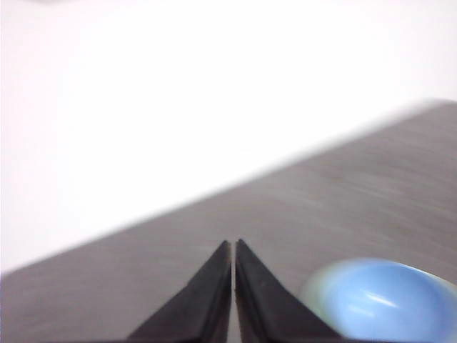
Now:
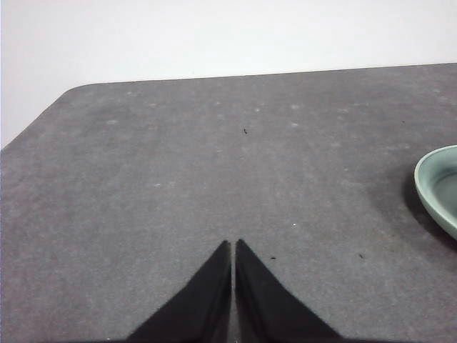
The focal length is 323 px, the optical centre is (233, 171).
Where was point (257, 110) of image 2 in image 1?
[166, 264]
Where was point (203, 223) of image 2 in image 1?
out of view
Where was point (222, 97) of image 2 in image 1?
[131, 256]
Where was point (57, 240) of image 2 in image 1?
out of view
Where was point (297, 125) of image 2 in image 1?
hidden
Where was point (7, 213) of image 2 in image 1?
out of view
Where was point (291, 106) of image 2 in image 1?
[195, 249]
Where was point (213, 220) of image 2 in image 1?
out of view
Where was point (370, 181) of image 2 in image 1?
hidden
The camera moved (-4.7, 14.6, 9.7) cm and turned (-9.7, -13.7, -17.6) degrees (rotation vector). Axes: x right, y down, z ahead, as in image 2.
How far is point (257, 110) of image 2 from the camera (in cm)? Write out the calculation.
Match in image 1: (166, 264)
Lens distortion: small
Corrected for the turn = (166, 264) rotated by (9.7, 13.7, 17.6) degrees = (229, 194)
Parallax in y = 194 - 110 = 84 px
Pixels from centre = 194 - 171 = 23 px
Depth = (focal length * move down - pixels from centre * move ahead) / parallax = (323 * 14.6 - 23 * 9.7) / 84 = (4715.8 - 223.1) / 84 = 4492.7 / 84 = 53.5 cm
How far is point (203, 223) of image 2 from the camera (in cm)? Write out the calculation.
Match in image 1: out of view, so can't triangulate
Estimated depth ~ 31.0 cm
